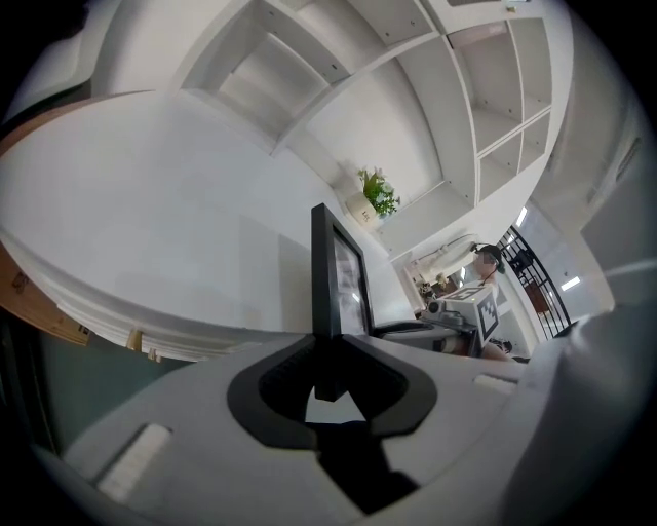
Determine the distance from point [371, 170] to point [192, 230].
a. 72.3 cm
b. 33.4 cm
a
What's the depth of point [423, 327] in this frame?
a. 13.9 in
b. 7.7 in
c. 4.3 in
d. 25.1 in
b
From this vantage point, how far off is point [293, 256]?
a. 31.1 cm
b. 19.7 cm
b
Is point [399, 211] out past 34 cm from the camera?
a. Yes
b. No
a
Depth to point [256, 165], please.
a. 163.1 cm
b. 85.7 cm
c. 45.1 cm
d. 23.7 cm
d
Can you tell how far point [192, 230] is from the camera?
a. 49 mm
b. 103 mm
b
